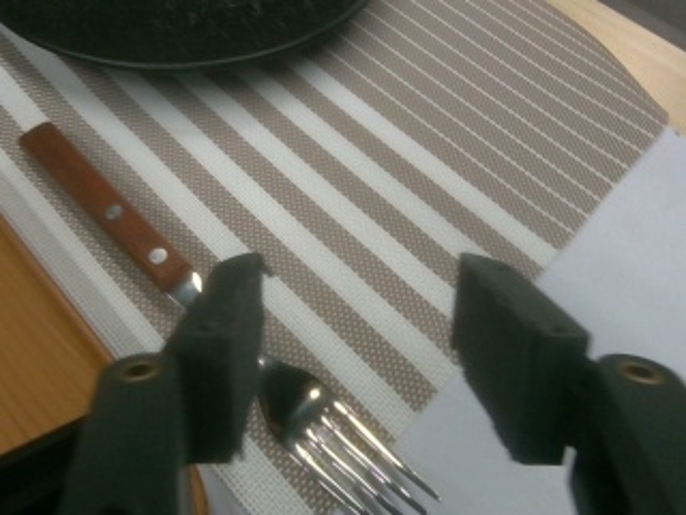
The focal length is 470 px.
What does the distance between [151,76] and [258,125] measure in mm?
58

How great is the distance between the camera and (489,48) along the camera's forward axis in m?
0.249

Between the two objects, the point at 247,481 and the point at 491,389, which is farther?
the point at 247,481

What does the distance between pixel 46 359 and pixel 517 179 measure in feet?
0.652

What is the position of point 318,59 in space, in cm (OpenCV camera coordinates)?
(-1.2, -9.8, 23.0)

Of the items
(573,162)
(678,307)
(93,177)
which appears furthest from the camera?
(573,162)

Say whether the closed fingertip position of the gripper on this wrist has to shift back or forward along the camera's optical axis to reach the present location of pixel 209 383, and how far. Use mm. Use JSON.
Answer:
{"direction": "back", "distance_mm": 42}

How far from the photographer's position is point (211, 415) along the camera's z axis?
72mm

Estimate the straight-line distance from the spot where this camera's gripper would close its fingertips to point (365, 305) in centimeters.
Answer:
6.3

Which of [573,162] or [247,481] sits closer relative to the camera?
[247,481]

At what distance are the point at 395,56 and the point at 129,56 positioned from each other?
4.98 inches

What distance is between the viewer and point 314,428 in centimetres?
15.2

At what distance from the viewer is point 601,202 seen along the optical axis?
21.1cm

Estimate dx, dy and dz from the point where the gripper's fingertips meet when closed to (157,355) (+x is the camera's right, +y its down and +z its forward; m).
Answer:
(-0.030, 0.008, -0.044)

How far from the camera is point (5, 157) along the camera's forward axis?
0.184 meters

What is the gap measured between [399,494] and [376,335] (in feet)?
0.170

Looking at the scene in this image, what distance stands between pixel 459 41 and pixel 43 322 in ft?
0.765

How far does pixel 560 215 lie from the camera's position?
204 mm

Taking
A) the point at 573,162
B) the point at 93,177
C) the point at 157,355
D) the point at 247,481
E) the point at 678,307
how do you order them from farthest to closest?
the point at 573,162 > the point at 678,307 > the point at 93,177 > the point at 247,481 > the point at 157,355

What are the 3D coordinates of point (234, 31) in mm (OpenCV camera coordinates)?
(-50, -105, 213)

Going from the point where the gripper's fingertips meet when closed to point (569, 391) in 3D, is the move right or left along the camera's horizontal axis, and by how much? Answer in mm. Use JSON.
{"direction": "right", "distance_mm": 33}

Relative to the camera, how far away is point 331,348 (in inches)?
6.52

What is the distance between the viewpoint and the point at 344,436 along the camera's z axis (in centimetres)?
15.2

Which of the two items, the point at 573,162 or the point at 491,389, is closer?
the point at 491,389

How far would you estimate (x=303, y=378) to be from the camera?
6.03 inches

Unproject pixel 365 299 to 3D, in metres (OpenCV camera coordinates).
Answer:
(0.008, 0.016, 0.176)

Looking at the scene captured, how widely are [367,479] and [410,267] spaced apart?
0.256 ft
